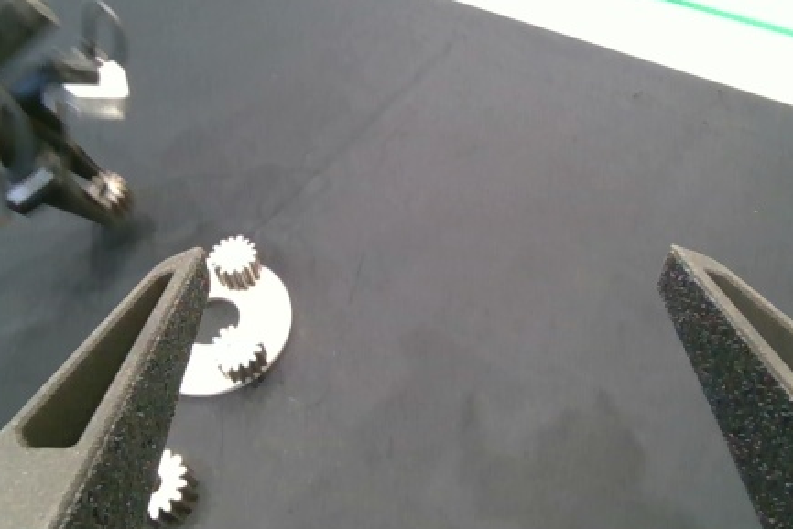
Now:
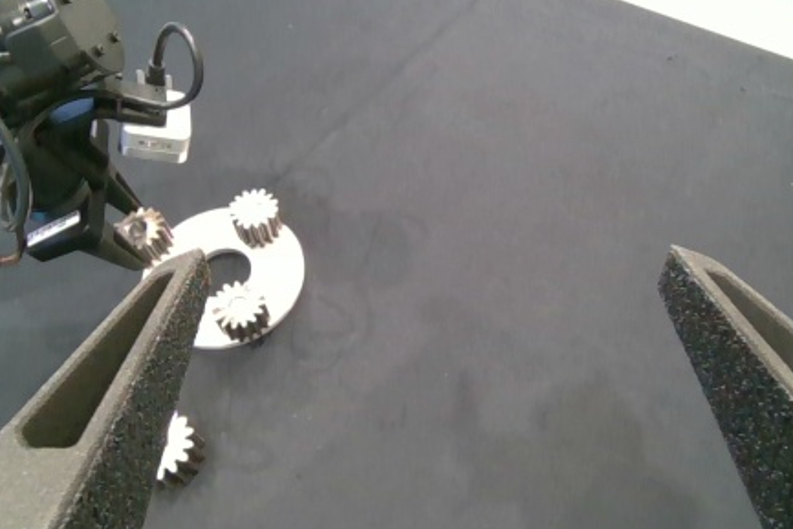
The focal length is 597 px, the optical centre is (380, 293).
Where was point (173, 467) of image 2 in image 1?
[167, 507]
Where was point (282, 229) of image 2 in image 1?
[264, 272]
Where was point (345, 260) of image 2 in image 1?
[330, 299]
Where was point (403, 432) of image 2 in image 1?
[391, 465]
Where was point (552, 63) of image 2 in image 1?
[524, 103]
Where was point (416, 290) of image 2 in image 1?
[400, 325]
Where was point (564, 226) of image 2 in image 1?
[541, 258]
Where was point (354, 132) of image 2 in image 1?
[337, 175]
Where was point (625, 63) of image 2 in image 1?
[593, 101]
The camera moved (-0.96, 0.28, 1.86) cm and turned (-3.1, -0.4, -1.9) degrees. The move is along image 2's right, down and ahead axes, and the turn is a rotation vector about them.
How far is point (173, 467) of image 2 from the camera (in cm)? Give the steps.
In image 1: (167, 507)
Lens distortion: small
Corrected for the turn = (167, 507) rotated by (3.1, 0.4, 1.9) degrees = (169, 464)
Parallax in x = 169 − 173 = -4 px, too small to triangulate
Estimated depth ≈ 41.4 cm
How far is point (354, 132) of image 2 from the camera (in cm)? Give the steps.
In image 1: (337, 175)
Lens distortion: small
Corrected for the turn = (337, 175) rotated by (3.1, 0.4, 1.9) degrees = (345, 140)
Parallax in x = 345 − 354 = -9 px, too small to triangulate
Estimated depth ≈ 59.5 cm
